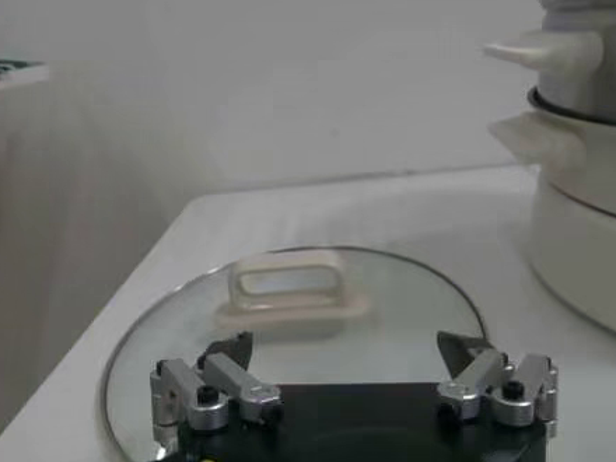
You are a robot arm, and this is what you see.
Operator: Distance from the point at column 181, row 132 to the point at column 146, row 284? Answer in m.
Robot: 0.283 m
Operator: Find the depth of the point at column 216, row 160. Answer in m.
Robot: 0.682 m
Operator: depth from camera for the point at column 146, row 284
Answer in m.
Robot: 0.463 m
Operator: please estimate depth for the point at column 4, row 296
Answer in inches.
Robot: 31.3 in
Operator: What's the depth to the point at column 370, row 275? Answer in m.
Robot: 0.423 m
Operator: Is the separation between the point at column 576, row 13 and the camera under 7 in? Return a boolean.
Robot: False
